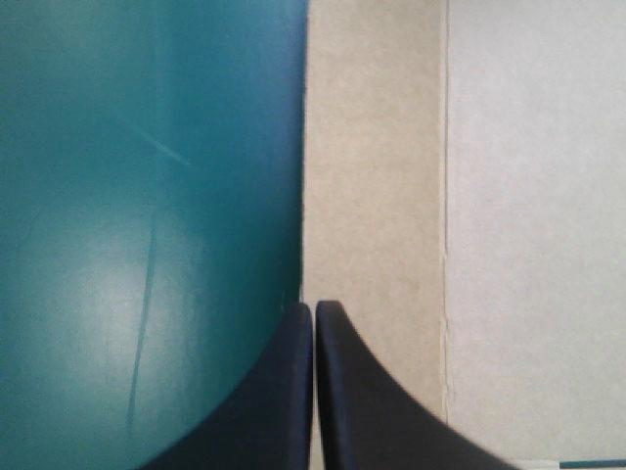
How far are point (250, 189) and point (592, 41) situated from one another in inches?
7.78

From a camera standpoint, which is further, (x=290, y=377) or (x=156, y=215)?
(x=156, y=215)

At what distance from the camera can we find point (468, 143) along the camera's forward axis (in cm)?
25.8

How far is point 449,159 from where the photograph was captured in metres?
0.258

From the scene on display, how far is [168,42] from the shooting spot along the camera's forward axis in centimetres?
26.0

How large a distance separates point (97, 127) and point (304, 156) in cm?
11.1

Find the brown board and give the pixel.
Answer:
(372,176)

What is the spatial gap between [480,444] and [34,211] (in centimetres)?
26.3

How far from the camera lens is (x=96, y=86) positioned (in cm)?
25.8

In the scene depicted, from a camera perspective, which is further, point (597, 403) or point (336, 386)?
point (597, 403)

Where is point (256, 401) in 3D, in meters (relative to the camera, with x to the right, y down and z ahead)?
(-0.008, 0.030, 0.075)

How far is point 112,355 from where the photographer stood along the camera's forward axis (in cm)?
25.5

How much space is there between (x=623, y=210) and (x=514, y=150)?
0.213ft

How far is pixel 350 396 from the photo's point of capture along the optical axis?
7.6 cm

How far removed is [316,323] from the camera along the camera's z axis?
10.4 cm

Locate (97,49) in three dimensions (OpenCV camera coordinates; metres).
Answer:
(-0.112, -0.086, 0.259)

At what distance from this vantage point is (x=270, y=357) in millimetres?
89
